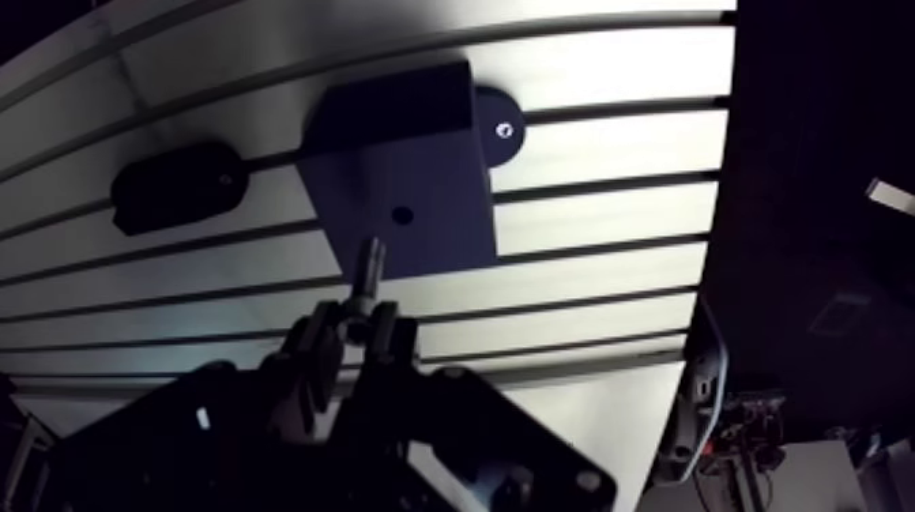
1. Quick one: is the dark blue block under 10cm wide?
Yep.
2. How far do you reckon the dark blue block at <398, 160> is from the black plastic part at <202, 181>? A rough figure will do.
15cm.
